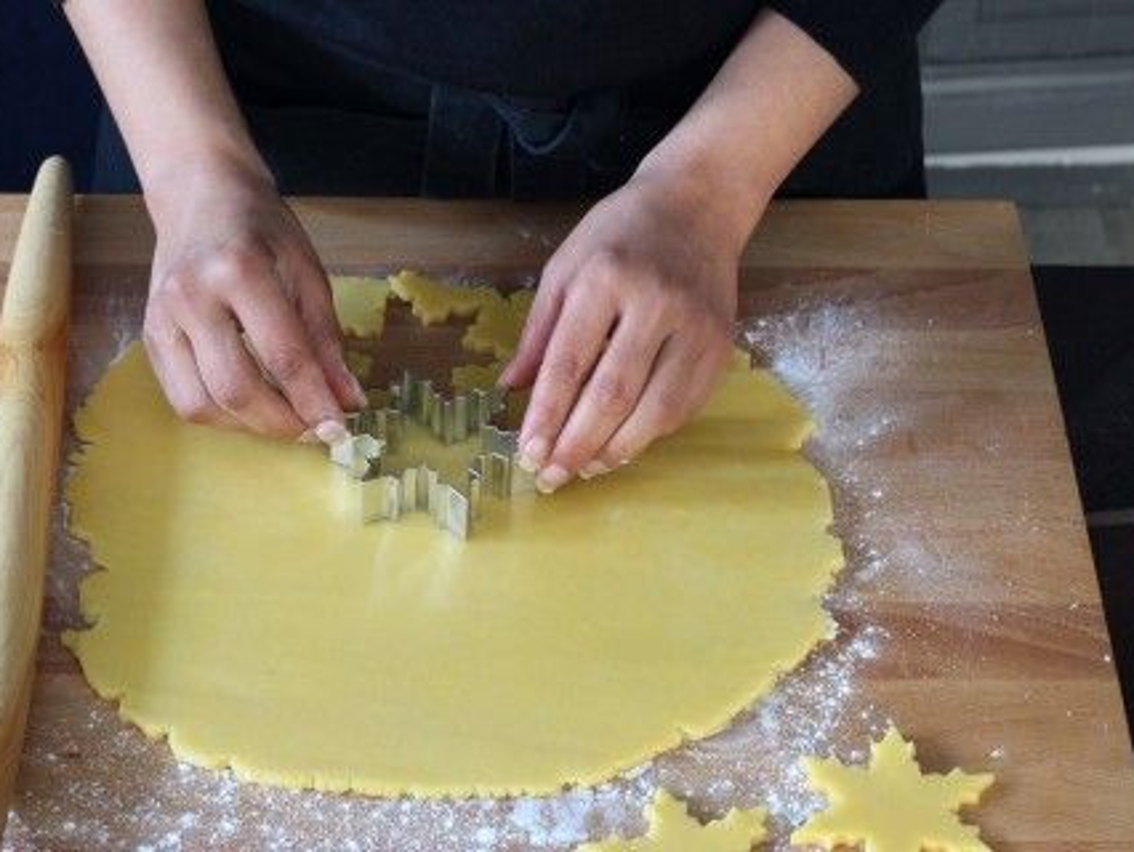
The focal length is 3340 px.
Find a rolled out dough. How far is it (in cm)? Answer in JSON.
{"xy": [437, 611], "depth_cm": 157.7}
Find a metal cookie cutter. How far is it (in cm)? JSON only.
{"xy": [421, 477], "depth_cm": 162.5}
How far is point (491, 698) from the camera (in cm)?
153.8
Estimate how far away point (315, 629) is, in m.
1.565
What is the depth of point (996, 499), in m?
1.643
